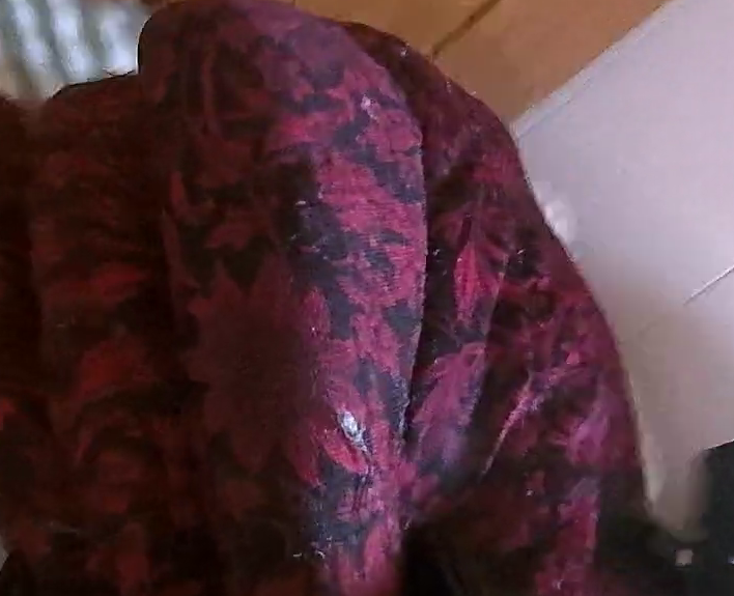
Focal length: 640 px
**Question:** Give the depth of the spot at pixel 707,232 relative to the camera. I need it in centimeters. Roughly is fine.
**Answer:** 99 centimeters

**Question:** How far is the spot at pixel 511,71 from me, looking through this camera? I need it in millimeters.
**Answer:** 875 millimeters

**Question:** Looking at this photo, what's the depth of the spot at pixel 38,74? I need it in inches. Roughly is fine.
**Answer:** 11 inches

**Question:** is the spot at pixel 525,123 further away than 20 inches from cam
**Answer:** Yes

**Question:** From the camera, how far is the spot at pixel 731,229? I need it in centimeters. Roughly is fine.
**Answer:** 97 centimeters

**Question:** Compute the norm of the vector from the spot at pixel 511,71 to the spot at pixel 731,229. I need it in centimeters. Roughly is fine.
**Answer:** 47 centimeters

